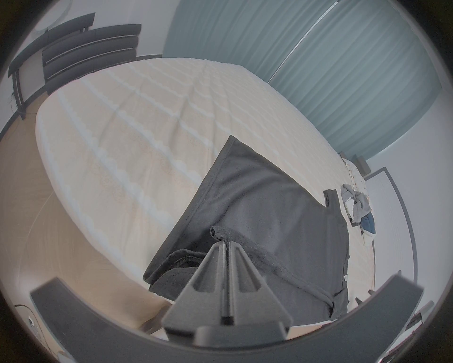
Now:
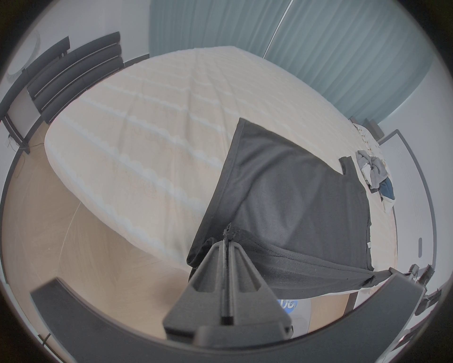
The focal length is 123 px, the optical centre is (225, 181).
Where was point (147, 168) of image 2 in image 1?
[121, 169]
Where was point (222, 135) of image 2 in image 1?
[208, 149]
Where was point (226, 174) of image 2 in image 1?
[203, 191]
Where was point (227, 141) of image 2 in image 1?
[212, 157]
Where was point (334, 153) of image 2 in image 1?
[320, 185]
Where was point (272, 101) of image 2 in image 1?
[267, 125]
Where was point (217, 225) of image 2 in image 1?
[182, 245]
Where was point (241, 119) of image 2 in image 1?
[231, 137]
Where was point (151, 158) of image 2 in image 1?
[128, 159]
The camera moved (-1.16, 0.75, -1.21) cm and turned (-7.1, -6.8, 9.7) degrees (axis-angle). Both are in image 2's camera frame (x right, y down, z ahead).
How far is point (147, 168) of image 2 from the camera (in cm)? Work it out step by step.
Match in image 1: (121, 169)
Lens distortion: too large to triangulate
Estimated depth ≈ 16.4 cm
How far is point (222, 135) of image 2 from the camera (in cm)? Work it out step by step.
Match in image 1: (208, 149)
Lens distortion: small
With the camera's turn undone = (208, 149) rotated by (7.1, 6.8, -9.7) degrees = (216, 135)
Disparity in x = 216 - 222 = -6 px, too small to triangulate
Estimated depth ≈ 23.0 cm
